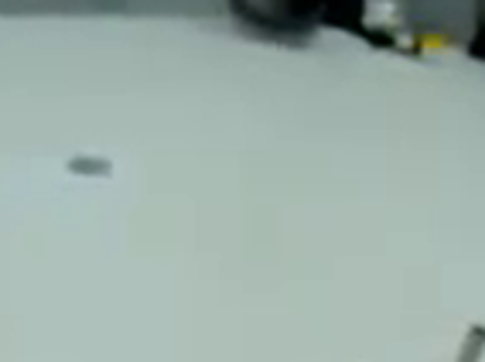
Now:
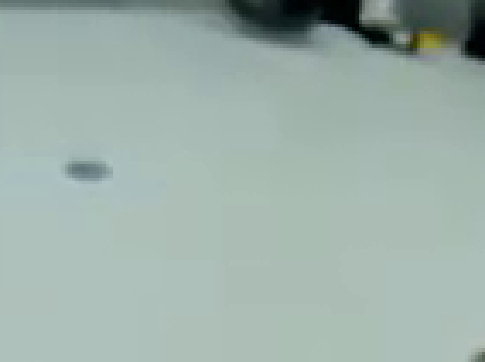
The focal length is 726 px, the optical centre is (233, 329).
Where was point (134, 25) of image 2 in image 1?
[138, 31]
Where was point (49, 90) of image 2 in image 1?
[53, 93]
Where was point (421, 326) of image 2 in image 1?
[416, 310]
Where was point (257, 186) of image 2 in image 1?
[256, 180]
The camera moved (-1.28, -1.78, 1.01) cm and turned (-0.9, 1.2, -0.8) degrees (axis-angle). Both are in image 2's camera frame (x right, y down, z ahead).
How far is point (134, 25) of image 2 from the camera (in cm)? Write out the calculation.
Same point in image 1: (138, 31)
Lens distortion: too large to triangulate
Depth by eye ≈ 104.5 cm
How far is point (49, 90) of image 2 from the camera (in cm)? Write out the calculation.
Same point in image 1: (53, 93)
Lens distortion: too large to triangulate
Depth by eye ≈ 73.2 cm
